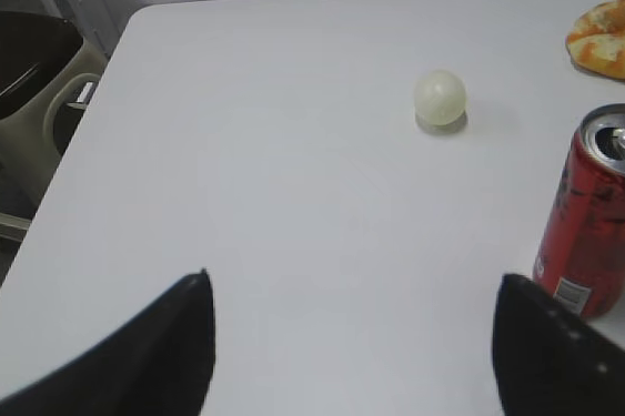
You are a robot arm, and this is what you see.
[INFO] the cola horizontal side vs hand: right
[INFO] forward gap from the fingertips along the tool axis to the cola (cm): 16.0
